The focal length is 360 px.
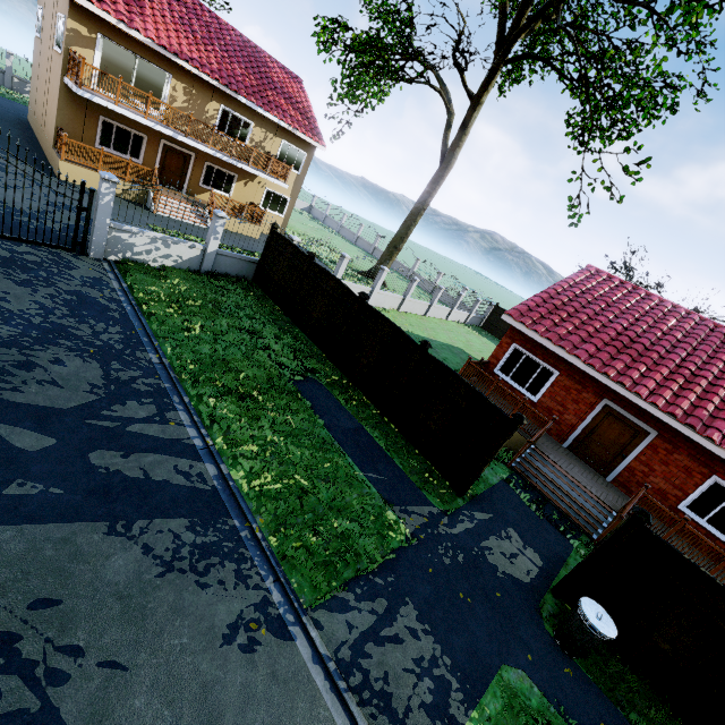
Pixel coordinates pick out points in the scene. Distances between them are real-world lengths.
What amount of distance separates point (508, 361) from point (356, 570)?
1093 cm

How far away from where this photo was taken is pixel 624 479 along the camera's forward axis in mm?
12000

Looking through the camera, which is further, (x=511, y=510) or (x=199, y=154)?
(x=199, y=154)

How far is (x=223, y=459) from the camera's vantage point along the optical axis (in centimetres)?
690

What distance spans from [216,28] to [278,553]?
26.9 metres

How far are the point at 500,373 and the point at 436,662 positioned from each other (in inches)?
438

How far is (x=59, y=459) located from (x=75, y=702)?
3.21 m

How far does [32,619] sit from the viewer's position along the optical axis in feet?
12.7

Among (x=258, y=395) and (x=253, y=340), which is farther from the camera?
(x=253, y=340)

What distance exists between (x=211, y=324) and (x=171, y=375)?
117 inches

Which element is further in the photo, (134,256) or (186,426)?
(134,256)

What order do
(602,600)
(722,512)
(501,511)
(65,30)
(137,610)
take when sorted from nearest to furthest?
(137,610), (602,600), (501,511), (722,512), (65,30)

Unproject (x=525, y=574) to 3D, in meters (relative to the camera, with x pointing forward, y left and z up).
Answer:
(7.75, -3.48, -4.54)

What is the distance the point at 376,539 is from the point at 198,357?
238 inches

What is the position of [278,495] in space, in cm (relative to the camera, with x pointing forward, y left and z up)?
(672, 156, -247)

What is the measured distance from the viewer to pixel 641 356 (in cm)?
1257

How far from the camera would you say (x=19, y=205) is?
472 inches

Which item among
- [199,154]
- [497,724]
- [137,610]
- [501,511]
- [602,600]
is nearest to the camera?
[137,610]

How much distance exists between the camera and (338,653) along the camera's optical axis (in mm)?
4961

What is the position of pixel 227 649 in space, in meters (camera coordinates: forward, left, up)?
(4.43, 1.65, -3.51)

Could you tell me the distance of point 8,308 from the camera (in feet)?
25.1

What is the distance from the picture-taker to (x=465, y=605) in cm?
643

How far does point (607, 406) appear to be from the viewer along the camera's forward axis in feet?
40.5
